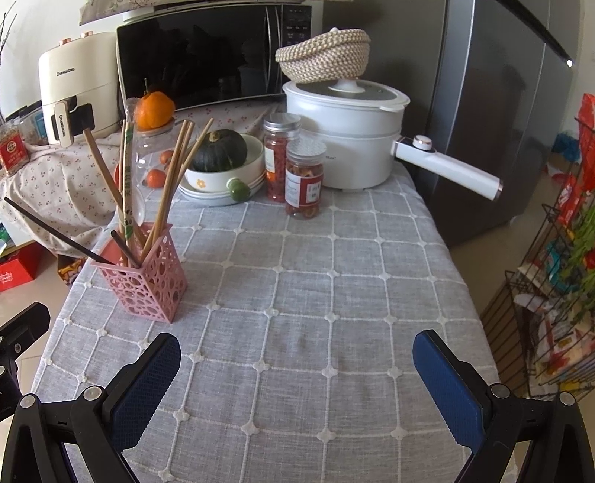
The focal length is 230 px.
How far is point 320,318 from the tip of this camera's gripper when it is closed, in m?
0.194

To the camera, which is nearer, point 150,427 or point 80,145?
point 150,427

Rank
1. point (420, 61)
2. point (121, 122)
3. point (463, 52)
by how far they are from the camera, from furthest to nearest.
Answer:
point (121, 122) → point (420, 61) → point (463, 52)

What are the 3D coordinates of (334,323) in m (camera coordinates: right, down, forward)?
(0.043, 0.086, 0.312)

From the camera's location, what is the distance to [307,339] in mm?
295

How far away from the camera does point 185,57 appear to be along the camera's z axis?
1.492 ft

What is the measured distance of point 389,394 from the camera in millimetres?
245

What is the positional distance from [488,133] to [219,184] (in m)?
0.663

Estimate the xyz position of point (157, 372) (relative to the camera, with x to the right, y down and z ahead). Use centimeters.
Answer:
(-5.2, 4.5, 8.3)

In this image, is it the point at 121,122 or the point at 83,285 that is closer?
the point at 83,285

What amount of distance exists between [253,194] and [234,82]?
0.325 m

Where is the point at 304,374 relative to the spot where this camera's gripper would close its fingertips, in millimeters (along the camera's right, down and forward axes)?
(5, 94, 135)

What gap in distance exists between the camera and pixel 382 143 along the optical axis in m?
0.434

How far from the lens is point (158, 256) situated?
26.9cm

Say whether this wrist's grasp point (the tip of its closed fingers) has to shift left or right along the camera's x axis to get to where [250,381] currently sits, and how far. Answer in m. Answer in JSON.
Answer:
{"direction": "left", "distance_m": 0.051}

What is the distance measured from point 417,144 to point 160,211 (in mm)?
417

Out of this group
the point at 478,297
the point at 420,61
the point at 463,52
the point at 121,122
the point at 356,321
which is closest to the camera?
the point at 356,321

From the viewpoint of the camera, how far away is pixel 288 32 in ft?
1.610

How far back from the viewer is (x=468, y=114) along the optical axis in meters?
0.459

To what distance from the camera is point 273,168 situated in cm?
43.1

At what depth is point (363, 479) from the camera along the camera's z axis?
0.179 meters

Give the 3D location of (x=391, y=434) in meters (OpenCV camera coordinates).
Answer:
(0.091, 0.181, 0.212)

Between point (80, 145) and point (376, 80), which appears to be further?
point (376, 80)

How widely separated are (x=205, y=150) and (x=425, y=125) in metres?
0.482

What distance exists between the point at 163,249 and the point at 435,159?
443mm

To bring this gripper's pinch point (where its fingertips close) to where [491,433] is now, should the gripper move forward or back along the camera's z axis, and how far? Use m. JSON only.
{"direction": "back", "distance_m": 0.083}

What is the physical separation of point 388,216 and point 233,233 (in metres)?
0.263
